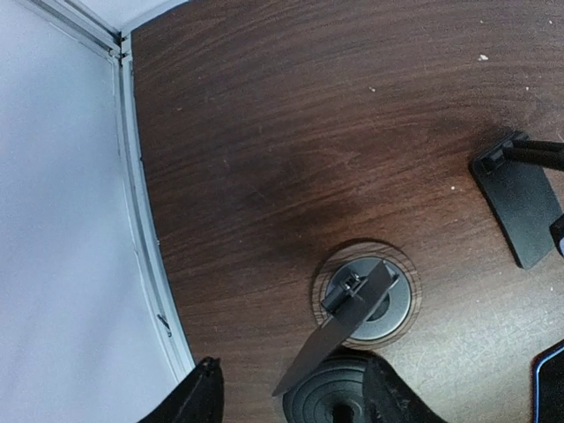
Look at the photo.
Depth to the spot at (x=492, y=404), please.
1. 82 mm
2. 133 mm
3. 218 mm
Answer: 3
Depth to the spot at (x=94, y=290), please.
1. 384 mm
2. 240 mm
Answer: 2
Depth to the spot at (x=56, y=319), please.
1. 184 mm
2. 130 mm
Answer: 1
Depth to the spot at (x=148, y=92), please.
1. 392 mm
2. 275 mm
Answer: 2
Depth to the spot at (x=282, y=181), please.
1. 252 mm
2. 436 mm
3. 755 mm
4. 145 mm
Answer: 1
Depth to the spot at (x=295, y=68), please.
1. 102 mm
2. 160 mm
3. 391 mm
4. 250 mm
Answer: 4
Distance, the spot at (x=56, y=319) to the spot at (x=148, y=92)?
1. 241 mm
2. 37 mm
3. 129 mm
4. 69 mm
Answer: 1
depth of the spot at (x=142, y=339)
1. 1062 mm
2. 284 mm
3. 441 mm
4. 684 mm
Answer: 2
